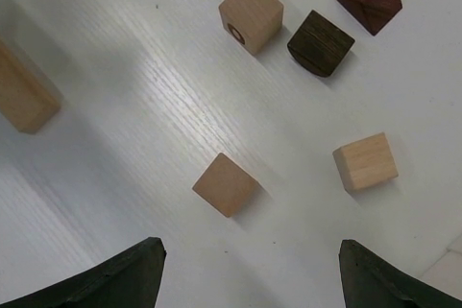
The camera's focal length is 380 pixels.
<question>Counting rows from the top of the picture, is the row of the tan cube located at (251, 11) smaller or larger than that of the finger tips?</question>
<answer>smaller</answer>
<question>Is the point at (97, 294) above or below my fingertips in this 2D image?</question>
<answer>below</answer>
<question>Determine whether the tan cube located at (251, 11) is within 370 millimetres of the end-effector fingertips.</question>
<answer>yes</answer>
